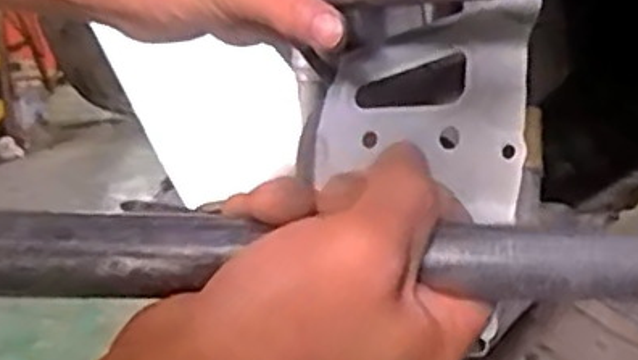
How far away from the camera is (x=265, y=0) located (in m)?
0.45

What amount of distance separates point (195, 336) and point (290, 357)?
0.089 feet

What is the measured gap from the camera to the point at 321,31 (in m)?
0.45

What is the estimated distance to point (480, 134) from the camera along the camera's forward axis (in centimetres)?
44.9

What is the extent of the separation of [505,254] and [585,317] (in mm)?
336

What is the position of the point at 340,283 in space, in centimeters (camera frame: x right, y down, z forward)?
(0.6, 2.9, 26.9)

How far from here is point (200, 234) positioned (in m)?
0.30

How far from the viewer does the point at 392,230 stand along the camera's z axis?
0.28m

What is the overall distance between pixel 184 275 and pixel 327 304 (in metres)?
0.05

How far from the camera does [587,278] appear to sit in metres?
0.32

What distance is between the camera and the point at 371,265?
272mm

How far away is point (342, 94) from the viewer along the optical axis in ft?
1.62

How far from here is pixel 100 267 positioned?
0.962ft

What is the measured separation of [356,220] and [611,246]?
9.9cm

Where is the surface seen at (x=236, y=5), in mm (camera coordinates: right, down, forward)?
(-39, -83, 453)

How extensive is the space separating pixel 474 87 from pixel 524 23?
0.04 meters

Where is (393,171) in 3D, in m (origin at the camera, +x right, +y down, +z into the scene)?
(0.024, -0.003, 0.299)
